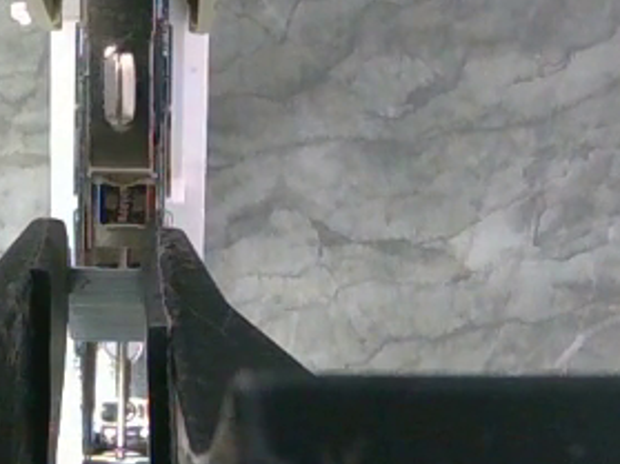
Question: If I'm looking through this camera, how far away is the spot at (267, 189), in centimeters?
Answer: About 19.6 centimeters

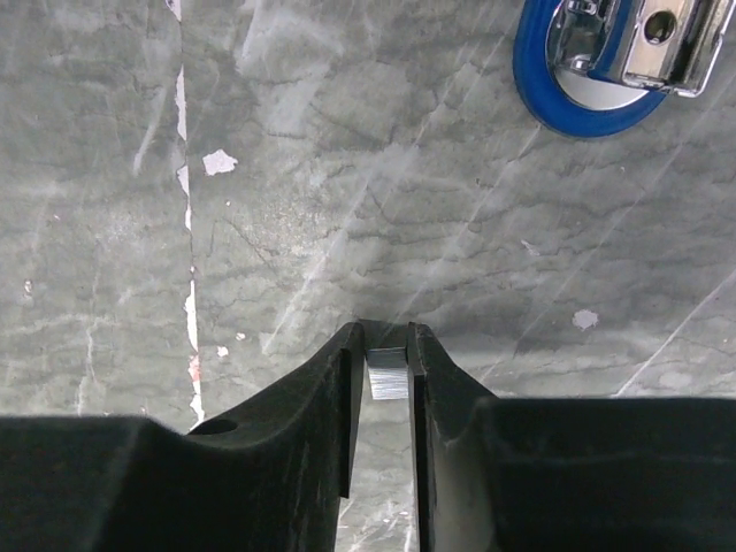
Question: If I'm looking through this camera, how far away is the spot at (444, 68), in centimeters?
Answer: About 11.7 centimeters

